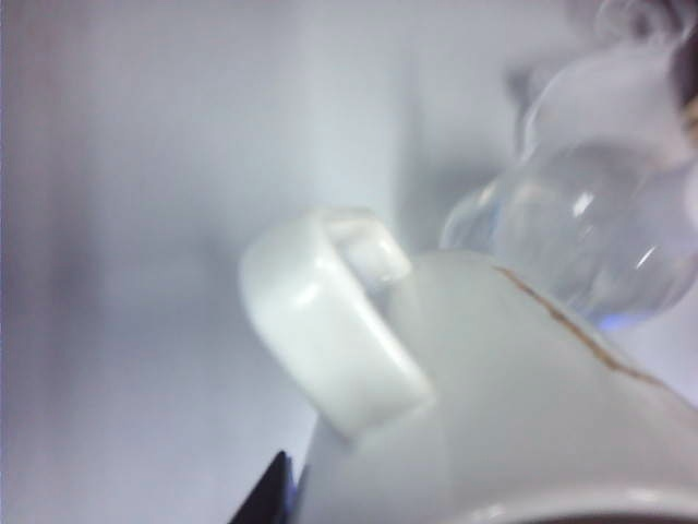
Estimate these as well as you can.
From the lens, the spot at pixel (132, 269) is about 23 cm away.
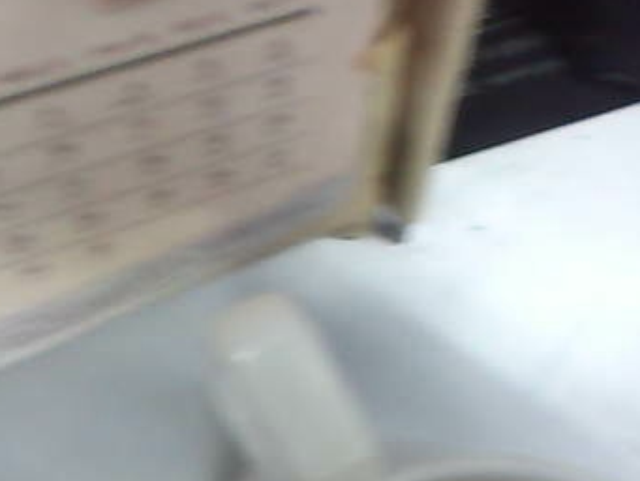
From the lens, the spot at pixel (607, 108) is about 26 cm away.
